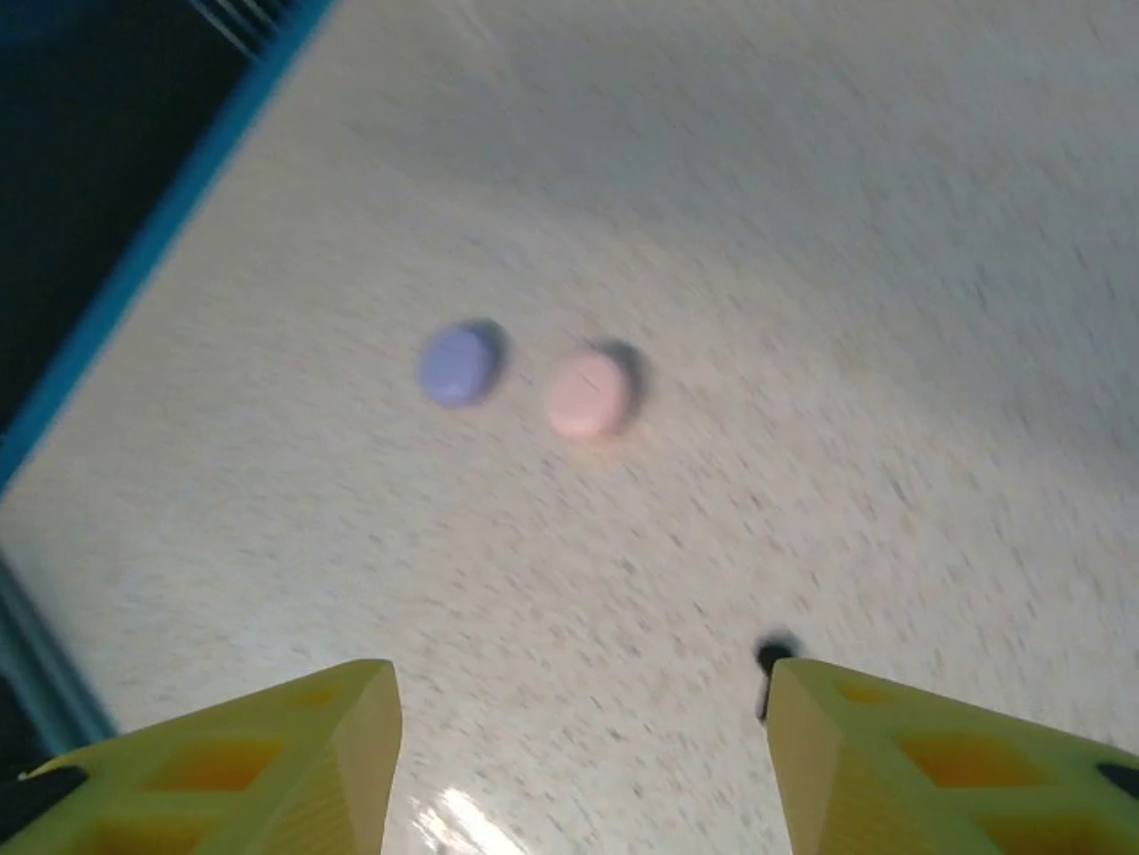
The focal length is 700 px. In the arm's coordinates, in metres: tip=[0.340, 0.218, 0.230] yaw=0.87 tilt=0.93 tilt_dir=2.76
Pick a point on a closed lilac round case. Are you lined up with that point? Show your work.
Closed lilac round case: at (460, 362)
Going straight down, the gripper lands at: (799, 719)
Error right in the image ~ -0.157 m
Error up in the image ~ 0.189 m
Image right, in the arm's axes = (cos(yaw), sin(yaw)) = (cos(0.87), sin(0.87)) = (0.645, 0.764)
Image up, in the arm's axes = (-sin(yaw), cos(yaw)) = (-0.764, 0.645)
Move = error right * image right + error up * image up = -0.157 * (0.645, 0.764) + 0.189 * (-0.764, 0.645) = (-0.246, 0.002) m
New position = tip + move = (0.340, 0.218) + (-0.246, 0.002) = (0.094, 0.220) m
Distance to move = sqrt((-0.246)**2 + 0.002**2) = 0.246 m
Lined up (within 0.02 m)? 0.246 >= 0.02, so no
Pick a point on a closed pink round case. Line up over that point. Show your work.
Closed pink round case: at (588, 394)
Going straight down, the gripper lands at: (799, 719)
Error right in the image ~ -0.079 m
Error up in the image ~ 0.153 m
Image right, in the arm's axes = (cos(yaw), sin(yaw)) = (cos(0.87), sin(0.87)) = (0.645, 0.764)
Image up, in the arm's axes = (-sin(yaw), cos(yaw)) = (-0.764, 0.645)
Move = error right * image right + error up * image up = -0.079 * (0.645, 0.764) + 0.153 * (-0.764, 0.645) = (-0.168, 0.038) m
New position = tip + move = (0.340, 0.218) + (-0.168, 0.038) = (0.172, 0.256) m
Distance to move = sqrt((-0.168)**2 + 0.038**2) = 0.172 m
Lined up to begin with (within 0.02 m)? 0.172 >= 0.02, so no
